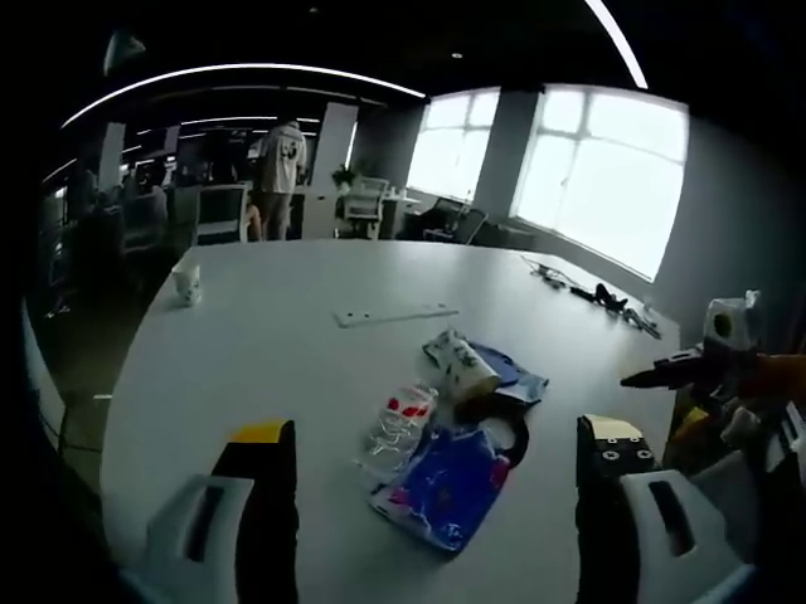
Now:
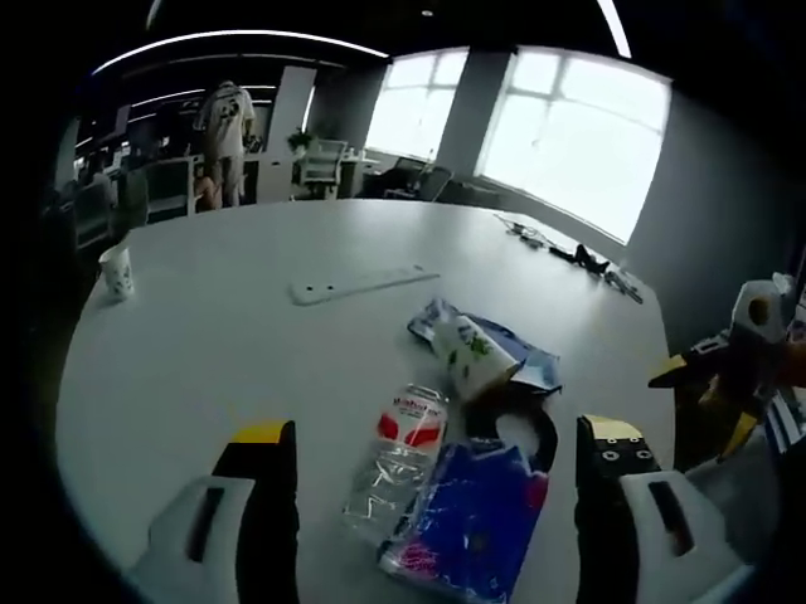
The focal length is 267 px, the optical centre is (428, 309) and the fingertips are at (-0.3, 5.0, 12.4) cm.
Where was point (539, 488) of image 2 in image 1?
[501, 469]
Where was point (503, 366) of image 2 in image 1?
[483, 375]
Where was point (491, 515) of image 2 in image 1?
[459, 480]
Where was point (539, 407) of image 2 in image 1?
[521, 416]
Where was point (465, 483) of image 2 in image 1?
[441, 455]
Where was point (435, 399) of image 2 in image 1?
[427, 391]
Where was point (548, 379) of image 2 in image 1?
[531, 395]
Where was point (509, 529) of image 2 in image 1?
[471, 494]
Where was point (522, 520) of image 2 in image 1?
[483, 489]
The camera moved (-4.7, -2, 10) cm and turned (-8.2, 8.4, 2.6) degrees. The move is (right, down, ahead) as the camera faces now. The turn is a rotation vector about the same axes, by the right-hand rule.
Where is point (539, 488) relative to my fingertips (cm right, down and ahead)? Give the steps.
In image 1: (501, 469)
Lens distortion: too large to triangulate
Depth by eye ~ 18.0 cm
Right of the camera ~ 9.8 cm
Down from the camera ~ 15.7 cm
Offset = (right, down, depth) - fingertips = (9.8, 15.7, 18.0) - (-0.3, 5.0, 12.4) = (10.1, 10.7, 5.6) cm
Between the fingers? no
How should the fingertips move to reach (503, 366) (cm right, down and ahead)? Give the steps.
In image 1: (483, 375)
Lens distortion: small
With the camera's turn undone = (483, 375) rotated by (8.2, -8.4, -2.6) degrees = (444, 333)
Shift in x = 444 - 503 = -59 px
Pixels from centre = 444 - 428 = 16 px
Depth = (focal length * move right - pixels from centre * move ahead) / shift = (267 * (-4.7) - 16 * 10) / (-59) = (-1254.9 - 160) / (-59) = -1414.9 / (-59) = 24.0 cm
Right of the camera ~ 7.0 cm
Down from the camera ~ 5.3 cm
Offset = (right, down, depth) - fingertips = (7.0, 5.3, 24.0) - (-0.3, 5.0, 12.4) = (7.3, 0.3, 11.6) cm
Between the fingers? no
